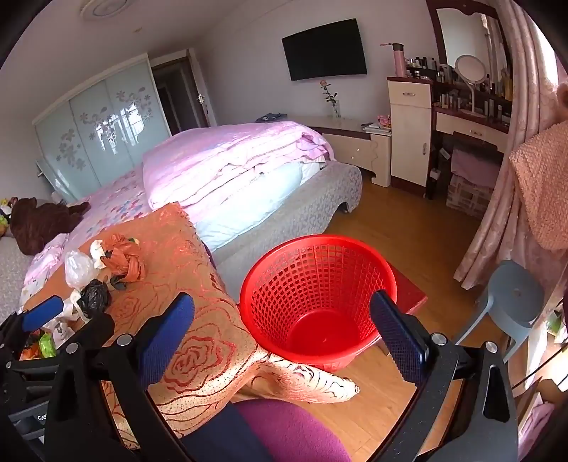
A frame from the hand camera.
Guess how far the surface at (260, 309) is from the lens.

~31.3 cm.

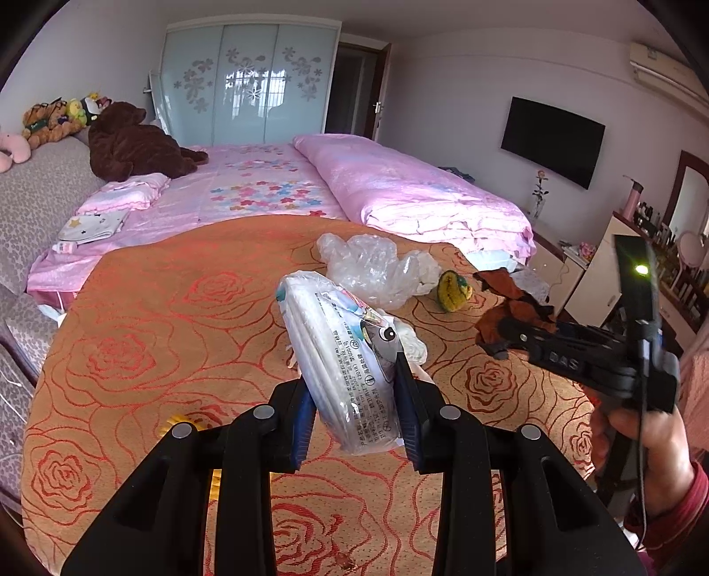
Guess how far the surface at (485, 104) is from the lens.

~193.6 cm.

